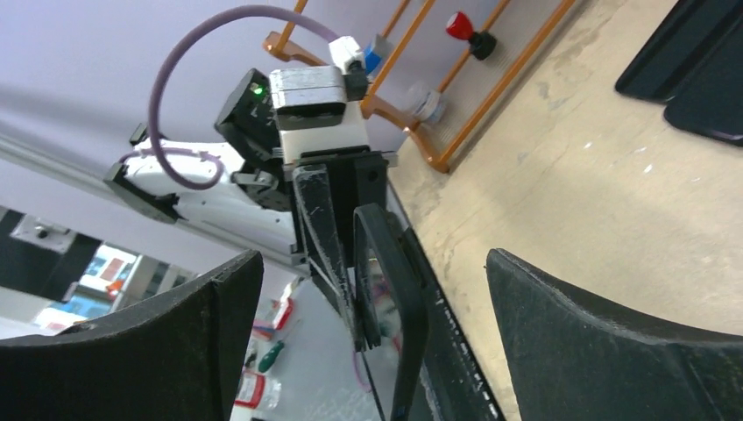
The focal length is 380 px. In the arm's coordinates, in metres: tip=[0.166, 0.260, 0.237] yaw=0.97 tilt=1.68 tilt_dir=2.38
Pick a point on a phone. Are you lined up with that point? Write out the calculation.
Phone: at (406, 320)
Spot straight below the gripper: (410, 272)
Gap right in the image ≈ -0.010 m
Gap up in the image ≈ -0.016 m
Image right, in the arm's axes = (cos(yaw), sin(yaw)) = (cos(0.97), sin(0.97)) = (0.565, 0.825)
Image up, in the arm's axes = (-sin(yaw), cos(yaw)) = (-0.825, 0.565)
Move = gap right × image right + gap up × image up = -0.010 × (0.565, 0.825) + (-0.016) × (-0.825, 0.565) = (0.008, -0.017) m
New position = tip + move = (0.166, 0.260) + (0.008, -0.017) = (0.174, 0.243) m
Distance to move = √(0.008² + (-0.017)²) = 0.019 m
Lined up (within 0.02 m)? 0.019 < 0.02, so yes
